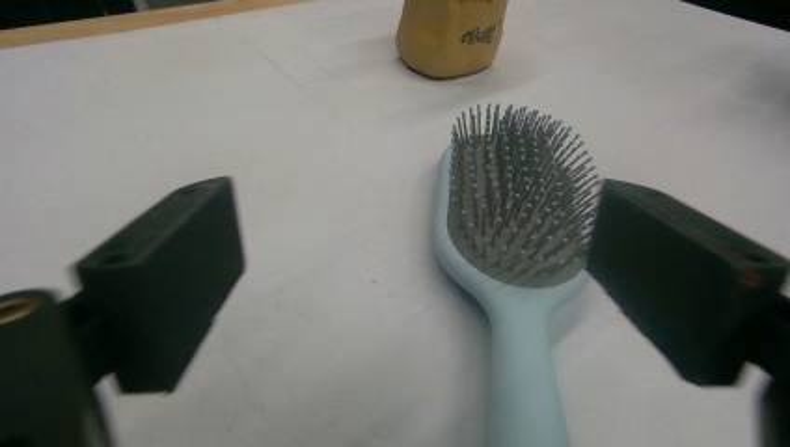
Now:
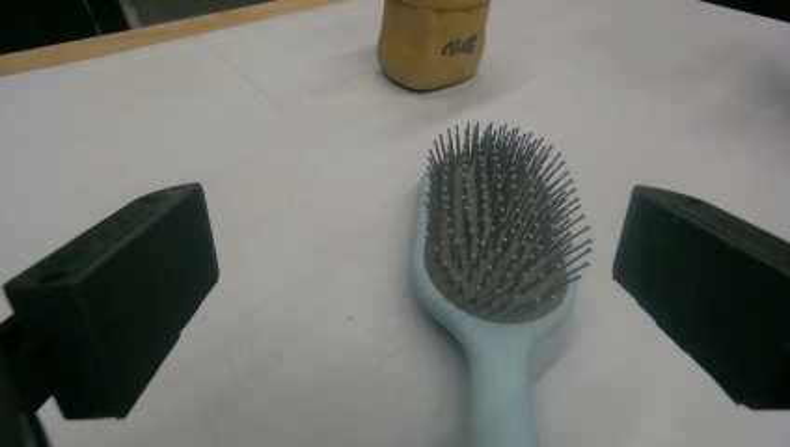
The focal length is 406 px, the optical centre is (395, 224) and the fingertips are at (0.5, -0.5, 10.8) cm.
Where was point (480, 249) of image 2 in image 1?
[504, 215]
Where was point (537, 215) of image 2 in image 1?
[560, 185]
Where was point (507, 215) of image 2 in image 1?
[530, 183]
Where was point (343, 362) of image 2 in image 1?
[367, 321]
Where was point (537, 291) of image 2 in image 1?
[560, 254]
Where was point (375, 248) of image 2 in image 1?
[396, 219]
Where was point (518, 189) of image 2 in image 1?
[541, 161]
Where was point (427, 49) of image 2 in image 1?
[447, 36]
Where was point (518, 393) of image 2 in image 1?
[540, 352]
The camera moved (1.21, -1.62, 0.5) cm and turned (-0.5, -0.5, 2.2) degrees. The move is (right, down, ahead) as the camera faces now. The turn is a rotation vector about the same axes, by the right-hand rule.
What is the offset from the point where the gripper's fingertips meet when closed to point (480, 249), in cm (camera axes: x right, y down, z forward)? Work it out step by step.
Match in image 1: (504, 215)
Lens distortion: small
Corrected for the turn = (504, 215) rotated by (0.5, 0.5, -2.2) degrees = (507, 207)
Disparity in y = 207 - 249 = -42 px
Pixels from centre = 207 - 224 = -17 px
Depth = (focal length · move down - pixels from centre · move ahead) / disparity = (406 · (-1.62) - (-17) · 0.5) / (-42) = (-657.72 - (-8.5)) / (-42) = -649.22 / (-42) = 15.5 cm
Right of the camera = (x - centre x) · depth / focal length = (480 - 395) · 15.5 / 406 = 3.2 cm
Down from the camera = (y - centre y) · depth / focal length = (249 - 224) · 15.5 / 406 = 1.0 cm
Offset = (right, down, depth) - fingertips = (3.2, 1.0, 15.5) - (0.5, -0.5, 10.8) = (2.7, 1.5, 4.7) cm
Between the fingers? no
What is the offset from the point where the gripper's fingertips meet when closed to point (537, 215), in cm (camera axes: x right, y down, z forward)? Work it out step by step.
Match in image 1: (560, 185)
Lens distortion: small
Corrected for the turn = (560, 185) rotated by (0.5, 0.5, -2.2) degrees = (563, 175)
Disparity in y = 175 - 215 = -40 px
Pixels from centre = 175 - 224 = -49 px
Depth = (focal length · move down - pixels from centre · move ahead) / disparity = (406 · (-1.62) - (-49) · 0.5) / (-40) = (-657.72 - (-24.5)) / (-40) = -633.22 / (-40) = 15.8 cm
Right of the camera = (x - centre x) · depth / focal length = (537 - 395) · 15.8 / 406 = 5.5 cm
Down from the camera = (y - centre y) · depth / focal length = (215 - 224) · 15.8 / 406 = -0.4 cm
Offset = (right, down, depth) - fingertips = (5.5, -0.4, 15.8) - (0.5, -0.5, 10.8) = (5.0, 0.1, 5.0) cm
Between the fingers? no
